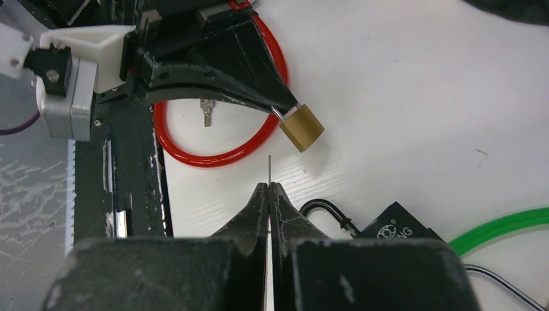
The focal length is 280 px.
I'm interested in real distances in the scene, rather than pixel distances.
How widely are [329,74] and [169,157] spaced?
207mm

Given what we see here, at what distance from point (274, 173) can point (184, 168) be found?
106 mm

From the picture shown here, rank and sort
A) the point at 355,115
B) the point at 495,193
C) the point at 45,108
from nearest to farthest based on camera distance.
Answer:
the point at 45,108 → the point at 495,193 → the point at 355,115

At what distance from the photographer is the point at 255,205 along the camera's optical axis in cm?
10.7

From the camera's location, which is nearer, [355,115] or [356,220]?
[356,220]

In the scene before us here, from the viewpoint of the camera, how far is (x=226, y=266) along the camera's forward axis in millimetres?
34

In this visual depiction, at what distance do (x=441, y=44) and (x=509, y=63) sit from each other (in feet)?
0.207

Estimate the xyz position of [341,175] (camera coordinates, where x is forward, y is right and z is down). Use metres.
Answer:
(0.270, 0.066, 0.019)

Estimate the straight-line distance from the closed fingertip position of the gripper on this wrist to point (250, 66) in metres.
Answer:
0.117

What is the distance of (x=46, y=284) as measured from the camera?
30.4 cm

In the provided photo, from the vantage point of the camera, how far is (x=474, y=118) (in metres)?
0.259

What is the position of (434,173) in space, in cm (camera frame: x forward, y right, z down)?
(25.1, 14.6, 1.5)

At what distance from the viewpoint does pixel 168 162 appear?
1.066 ft

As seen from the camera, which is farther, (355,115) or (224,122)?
(224,122)

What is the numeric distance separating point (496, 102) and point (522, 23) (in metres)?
0.095

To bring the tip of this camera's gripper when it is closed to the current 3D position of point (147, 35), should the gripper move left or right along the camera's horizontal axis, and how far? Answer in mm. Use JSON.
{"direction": "left", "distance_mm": 75}

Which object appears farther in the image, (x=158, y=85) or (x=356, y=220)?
(x=356, y=220)

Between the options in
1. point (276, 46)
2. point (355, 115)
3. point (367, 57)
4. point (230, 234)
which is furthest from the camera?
point (276, 46)

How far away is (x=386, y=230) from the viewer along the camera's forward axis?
222 mm

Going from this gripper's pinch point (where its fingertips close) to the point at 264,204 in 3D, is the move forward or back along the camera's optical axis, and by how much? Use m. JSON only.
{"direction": "back", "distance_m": 0.041}

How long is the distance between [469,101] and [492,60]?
0.051 meters

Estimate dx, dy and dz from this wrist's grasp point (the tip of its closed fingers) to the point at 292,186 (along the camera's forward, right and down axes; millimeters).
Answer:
(129, 21, 13)

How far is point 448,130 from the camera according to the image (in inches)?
10.27

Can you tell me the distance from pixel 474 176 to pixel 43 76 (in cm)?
31.6

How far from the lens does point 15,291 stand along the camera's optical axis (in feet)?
1.020

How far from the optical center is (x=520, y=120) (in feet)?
0.816

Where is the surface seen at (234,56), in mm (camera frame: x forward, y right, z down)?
(216, -30, -77)
